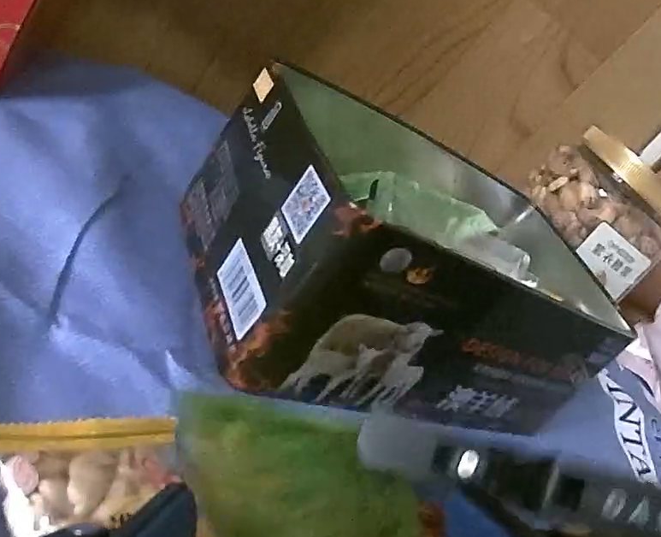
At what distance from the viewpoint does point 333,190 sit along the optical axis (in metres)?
0.195

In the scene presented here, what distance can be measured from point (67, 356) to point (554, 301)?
0.184 meters

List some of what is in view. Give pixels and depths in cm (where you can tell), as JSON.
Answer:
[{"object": "peanut packet", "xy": [77, 473], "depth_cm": 14.2}, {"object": "open black box", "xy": [402, 309], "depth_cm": 22.0}, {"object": "nut jar", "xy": [607, 207], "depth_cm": 39.1}, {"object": "green packet", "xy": [299, 490]}]

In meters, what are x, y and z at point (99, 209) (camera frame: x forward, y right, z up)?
(0.241, -0.091, 0.025)

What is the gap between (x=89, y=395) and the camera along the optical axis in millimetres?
179

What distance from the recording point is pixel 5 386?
161 millimetres

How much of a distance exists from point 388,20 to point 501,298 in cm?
23.8

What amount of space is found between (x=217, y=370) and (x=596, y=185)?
29.2 cm

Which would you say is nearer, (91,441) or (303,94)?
(91,441)

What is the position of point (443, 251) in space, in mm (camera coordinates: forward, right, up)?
(207, 37, 6)

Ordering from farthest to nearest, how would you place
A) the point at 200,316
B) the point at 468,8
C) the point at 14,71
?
1. the point at 468,8
2. the point at 14,71
3. the point at 200,316

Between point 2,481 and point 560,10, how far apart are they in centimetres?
41.8

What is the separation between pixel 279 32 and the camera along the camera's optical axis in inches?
15.49

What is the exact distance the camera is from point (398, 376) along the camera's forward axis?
246 millimetres

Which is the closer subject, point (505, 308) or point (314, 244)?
point (314, 244)

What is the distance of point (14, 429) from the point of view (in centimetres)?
14.4

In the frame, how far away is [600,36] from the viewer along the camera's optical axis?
404mm

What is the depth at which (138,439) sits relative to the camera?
0.514ft
